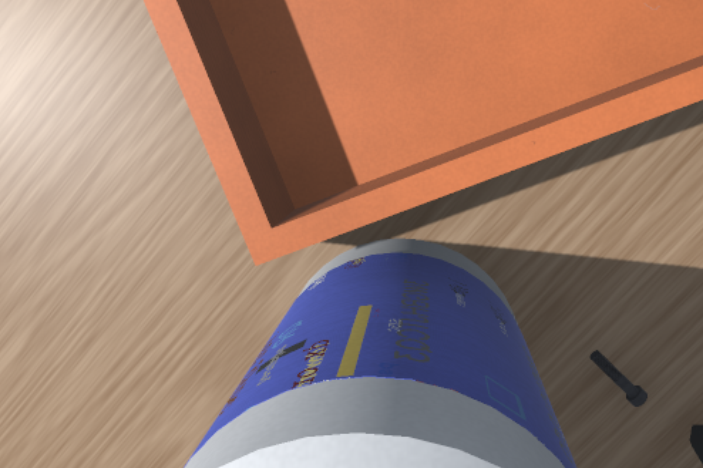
Left or right of the claw is the surface at 606,147? right
Determine if the end effector, advanced 2 centimeters along its pointing direction, would still be short of the surface at 27,460. No.
Would the gripper have to move left or right to meet the bolt? right
Looking at the image, how far left or right of the fingertips is the tray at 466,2? Answer in cm. 0.3 left
How much should the hand move in the plane at right angles to the fingers to point right at the surface at 27,460? Answer in cm. 11.9 left and 1.7 down
